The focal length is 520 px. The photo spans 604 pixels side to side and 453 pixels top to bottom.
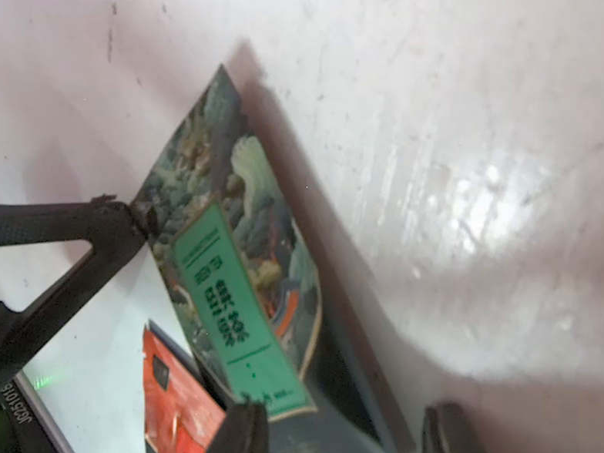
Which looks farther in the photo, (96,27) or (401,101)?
(96,27)

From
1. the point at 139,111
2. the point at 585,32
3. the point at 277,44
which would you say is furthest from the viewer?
the point at 139,111

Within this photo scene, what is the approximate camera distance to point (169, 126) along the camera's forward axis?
5.59 inches

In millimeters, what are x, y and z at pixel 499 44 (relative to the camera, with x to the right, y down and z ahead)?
(29, -25, 70)

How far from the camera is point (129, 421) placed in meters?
0.225

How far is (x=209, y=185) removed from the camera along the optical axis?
12.8 cm

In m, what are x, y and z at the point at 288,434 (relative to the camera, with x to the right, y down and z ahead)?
(-0.002, 0.044, 0.130)

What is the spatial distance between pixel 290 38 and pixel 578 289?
2.59 inches

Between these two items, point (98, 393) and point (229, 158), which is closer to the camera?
point (229, 158)

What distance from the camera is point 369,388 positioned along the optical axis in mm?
108

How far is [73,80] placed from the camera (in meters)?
0.178

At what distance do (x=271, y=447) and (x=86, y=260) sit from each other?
8.0 centimetres

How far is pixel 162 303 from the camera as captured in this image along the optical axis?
174mm

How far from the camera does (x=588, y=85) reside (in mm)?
63

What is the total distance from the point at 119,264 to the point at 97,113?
4.5cm

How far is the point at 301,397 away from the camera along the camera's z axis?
4.73 inches

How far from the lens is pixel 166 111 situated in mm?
141

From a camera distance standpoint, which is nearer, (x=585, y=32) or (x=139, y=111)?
(x=585, y=32)

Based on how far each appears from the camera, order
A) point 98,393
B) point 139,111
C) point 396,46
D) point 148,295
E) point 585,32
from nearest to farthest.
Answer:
point 585,32 → point 396,46 → point 139,111 → point 148,295 → point 98,393

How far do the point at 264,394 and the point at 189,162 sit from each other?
5.5cm

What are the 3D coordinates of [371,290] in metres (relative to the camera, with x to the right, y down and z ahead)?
(0.014, 0.011, 0.106)
